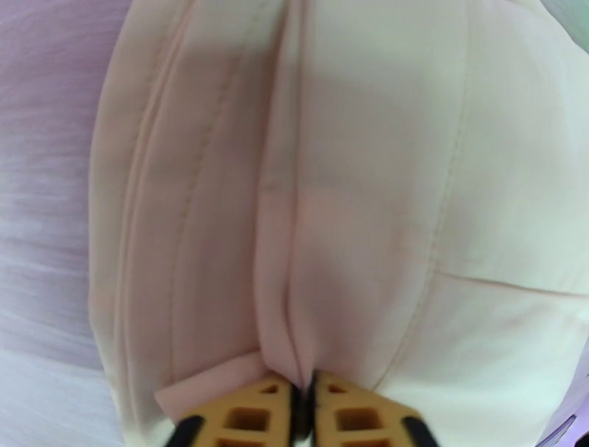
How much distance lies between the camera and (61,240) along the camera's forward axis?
2.78 inches

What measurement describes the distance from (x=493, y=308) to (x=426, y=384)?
0.035 m

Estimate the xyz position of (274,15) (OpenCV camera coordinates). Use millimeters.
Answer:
(-6, -55, 65)

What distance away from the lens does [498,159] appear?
0.079m

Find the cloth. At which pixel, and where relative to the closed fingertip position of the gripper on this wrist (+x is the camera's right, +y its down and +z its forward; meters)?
(368, 184), offset (0.015, -0.060, -0.014)

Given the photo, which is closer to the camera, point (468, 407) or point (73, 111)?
point (73, 111)

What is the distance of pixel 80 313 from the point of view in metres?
0.077

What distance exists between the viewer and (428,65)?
0.235 ft

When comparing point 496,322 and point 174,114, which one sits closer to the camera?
point 174,114

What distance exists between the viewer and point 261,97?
2.75 inches

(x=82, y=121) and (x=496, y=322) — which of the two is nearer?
(x=82, y=121)

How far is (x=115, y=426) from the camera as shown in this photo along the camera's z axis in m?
0.091

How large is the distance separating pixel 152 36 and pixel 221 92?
28mm

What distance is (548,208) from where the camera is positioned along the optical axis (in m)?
0.084

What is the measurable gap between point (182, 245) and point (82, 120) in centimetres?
4.6

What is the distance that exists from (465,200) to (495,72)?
0.151ft

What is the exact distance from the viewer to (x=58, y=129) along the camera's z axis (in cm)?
6.3

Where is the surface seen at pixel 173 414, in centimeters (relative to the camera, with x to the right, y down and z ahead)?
(-3.8, 5.6, 7.4)
